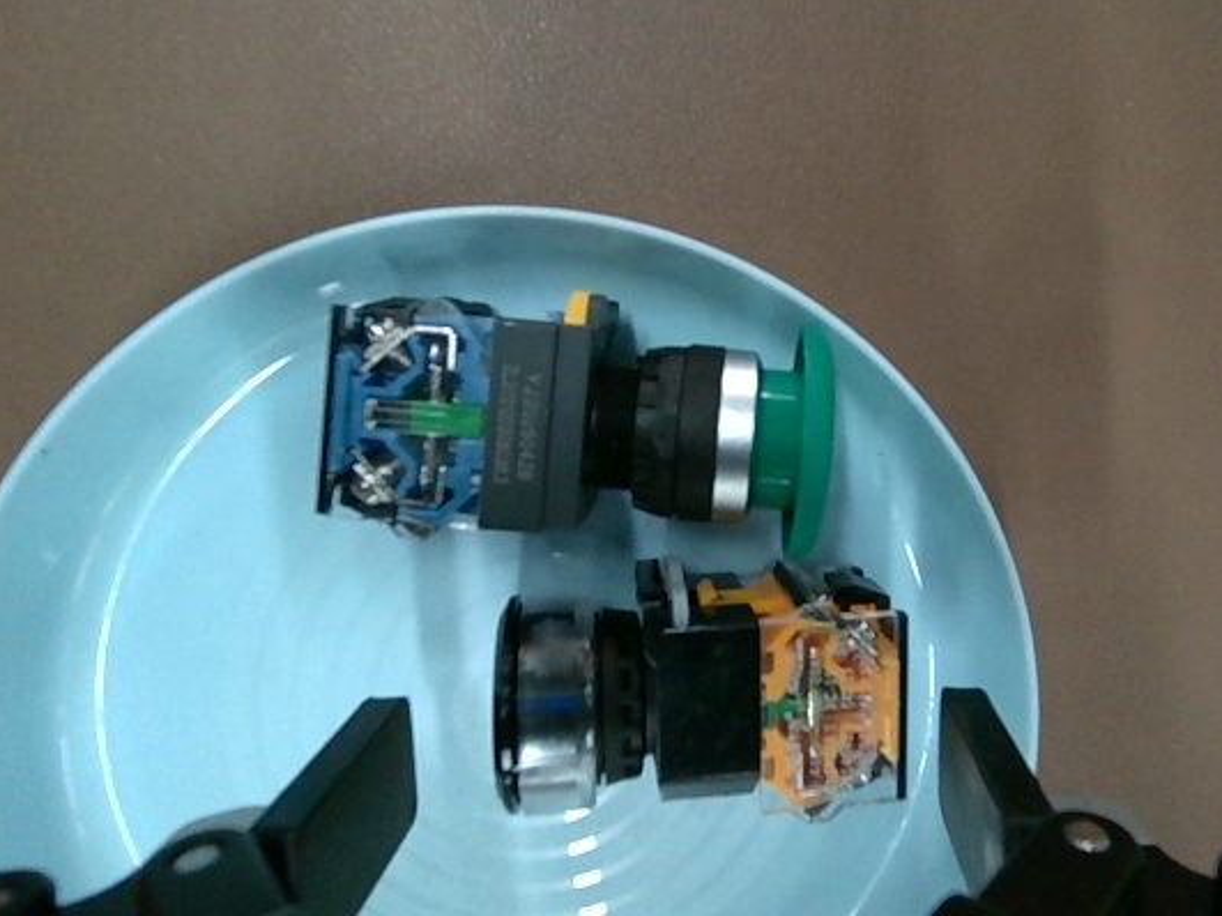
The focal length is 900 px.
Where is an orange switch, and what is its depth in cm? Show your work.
Position in the image: (719, 712)
Endpoints: (498, 681), (902, 694)
Size in the image = √((902 − 498)² + (694 − 681)²) = 404 px
Real size ≈ 6.6 cm
Depth = focal length × real size ÷ size in the image = 900 × 6.6 ÷ 404 = 14.7 cm
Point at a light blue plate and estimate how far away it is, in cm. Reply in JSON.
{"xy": [132, 597], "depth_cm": 16.0}
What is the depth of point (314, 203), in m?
0.163
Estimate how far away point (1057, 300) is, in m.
0.175
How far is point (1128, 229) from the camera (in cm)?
17.5
